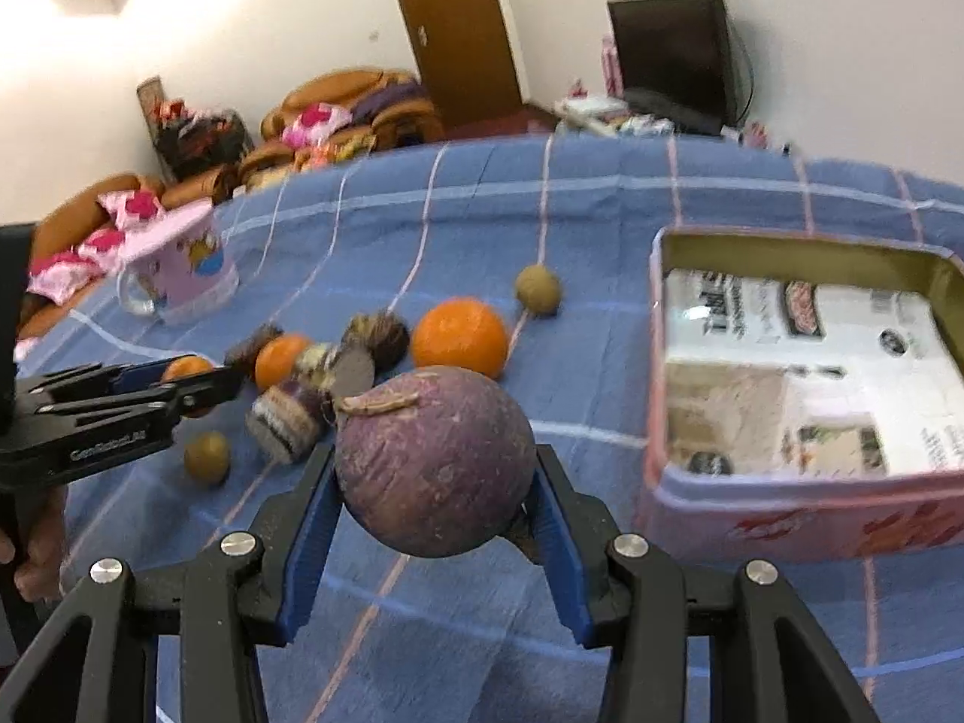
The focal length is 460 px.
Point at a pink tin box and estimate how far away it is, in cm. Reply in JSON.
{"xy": [786, 515], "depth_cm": 9.8}
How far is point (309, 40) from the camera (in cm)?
347.6
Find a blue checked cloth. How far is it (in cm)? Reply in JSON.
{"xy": [439, 678], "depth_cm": 11.8}
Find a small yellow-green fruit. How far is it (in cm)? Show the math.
Position in the image: (539, 291)
Edge pixels: (521, 272), (557, 309)
Size in the image = sqrt((557 - 521)**2 + (309 - 272)**2) = 52 px
Physical size ~ 2.9 cm
Distance = focal length * physical size / size in the image = 460 * 2.9 / 52 = 25.7 cm
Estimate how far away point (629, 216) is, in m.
0.263
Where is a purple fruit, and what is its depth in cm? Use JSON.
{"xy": [435, 451], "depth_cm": 9.0}
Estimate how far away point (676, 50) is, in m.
1.233
